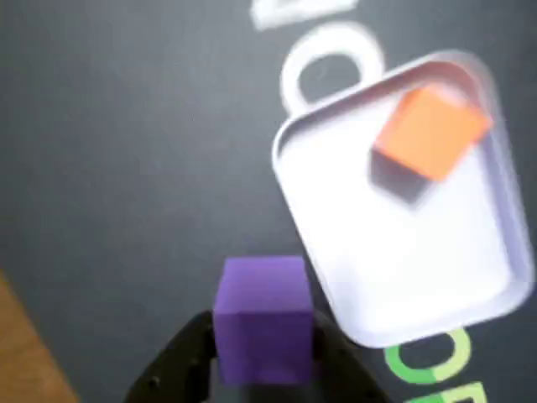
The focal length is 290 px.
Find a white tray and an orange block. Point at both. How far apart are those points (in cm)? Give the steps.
White tray: at (394, 268), depth ≈ 14.5 cm
Orange block: at (431, 129), depth ≈ 10.5 cm
Gap across the image ≈ 5.9 cm
Depth gap = 14.5 − 10.5 = 4.0 cm
Total distance = √(gap across the image² + depth gap²) = √(5.9² + 4.0²) = 7.1 cm
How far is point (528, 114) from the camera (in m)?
0.130
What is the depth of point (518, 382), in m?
0.148
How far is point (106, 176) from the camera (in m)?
0.151
